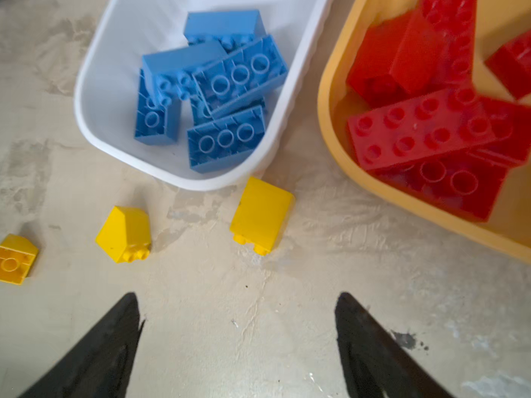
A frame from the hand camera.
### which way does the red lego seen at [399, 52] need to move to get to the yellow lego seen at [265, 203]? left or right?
Left

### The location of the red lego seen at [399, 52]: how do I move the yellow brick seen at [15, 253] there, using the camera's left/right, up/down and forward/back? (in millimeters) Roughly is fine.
305mm to the right, 138mm up, 109mm back

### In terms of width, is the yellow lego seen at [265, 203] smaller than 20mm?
No

